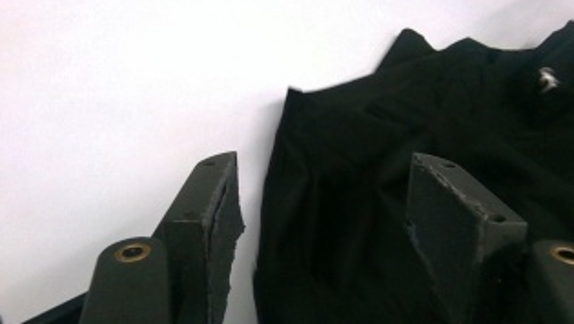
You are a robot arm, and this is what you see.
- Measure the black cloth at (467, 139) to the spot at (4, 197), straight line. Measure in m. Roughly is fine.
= 0.25
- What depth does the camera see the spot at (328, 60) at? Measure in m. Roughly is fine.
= 0.27
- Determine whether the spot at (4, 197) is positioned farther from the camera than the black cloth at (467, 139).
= no
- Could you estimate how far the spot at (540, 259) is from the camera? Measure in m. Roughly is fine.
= 0.06
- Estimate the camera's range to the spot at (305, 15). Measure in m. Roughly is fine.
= 0.30
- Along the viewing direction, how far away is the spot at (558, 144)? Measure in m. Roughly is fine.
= 0.25
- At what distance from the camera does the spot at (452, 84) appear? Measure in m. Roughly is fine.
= 0.27
